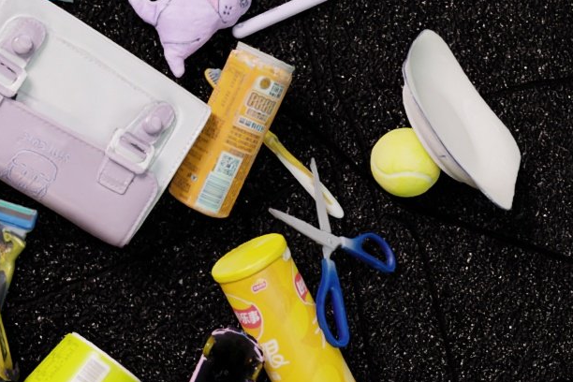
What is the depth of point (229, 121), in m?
0.716
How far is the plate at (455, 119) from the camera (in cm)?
80.1
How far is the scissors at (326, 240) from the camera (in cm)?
78.1
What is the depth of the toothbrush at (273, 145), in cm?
79.3
